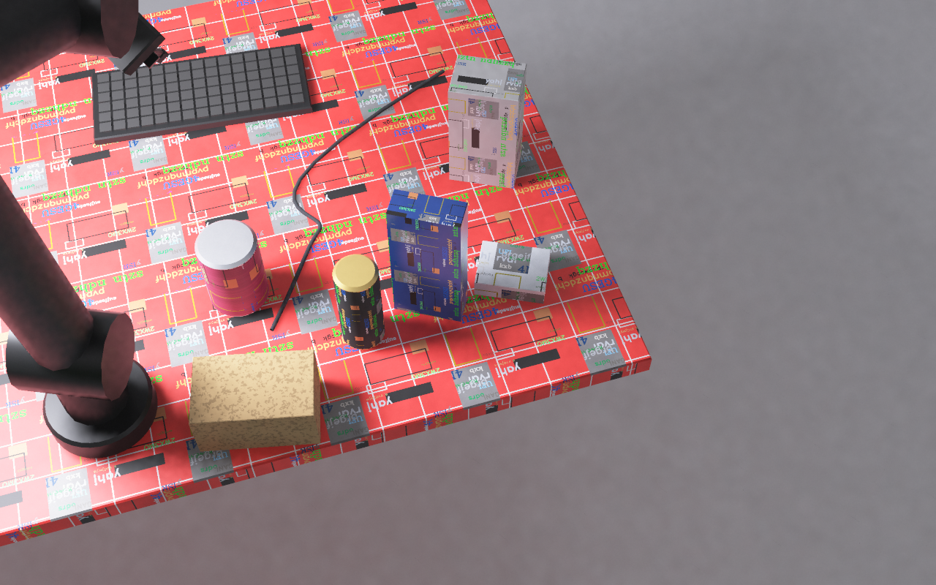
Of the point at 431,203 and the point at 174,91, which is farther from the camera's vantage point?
the point at 174,91

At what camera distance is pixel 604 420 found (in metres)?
2.430

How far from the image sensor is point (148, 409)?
134.7cm

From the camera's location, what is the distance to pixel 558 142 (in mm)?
2857

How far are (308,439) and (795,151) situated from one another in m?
1.861

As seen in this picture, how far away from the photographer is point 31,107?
5.418ft

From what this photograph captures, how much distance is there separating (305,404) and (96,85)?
2.117ft

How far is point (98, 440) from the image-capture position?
4.332 feet

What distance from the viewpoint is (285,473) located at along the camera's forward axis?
2361 mm

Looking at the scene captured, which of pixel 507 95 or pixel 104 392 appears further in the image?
pixel 507 95

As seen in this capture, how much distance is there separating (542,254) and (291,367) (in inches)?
13.98

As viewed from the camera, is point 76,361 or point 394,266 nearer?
point 76,361

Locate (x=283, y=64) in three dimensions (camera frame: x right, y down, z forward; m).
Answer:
(-0.265, -0.327, 1.676)

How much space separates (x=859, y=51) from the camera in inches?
119.49

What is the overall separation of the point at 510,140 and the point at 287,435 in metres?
0.470

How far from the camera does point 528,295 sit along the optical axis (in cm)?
145.7

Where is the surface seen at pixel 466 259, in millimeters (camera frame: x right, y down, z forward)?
(-2, -39, 1389)
